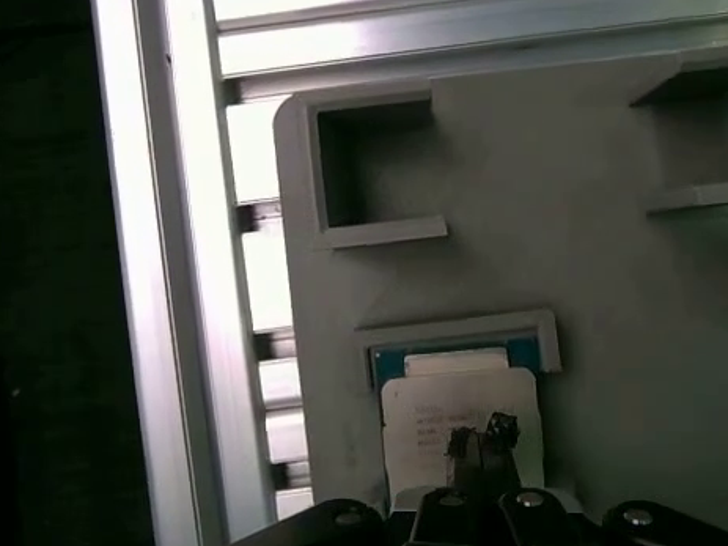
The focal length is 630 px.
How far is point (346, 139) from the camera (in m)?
0.182
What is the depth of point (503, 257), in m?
0.187
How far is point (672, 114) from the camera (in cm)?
18.9
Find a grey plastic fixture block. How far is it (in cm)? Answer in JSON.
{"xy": [359, 129], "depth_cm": 17.7}
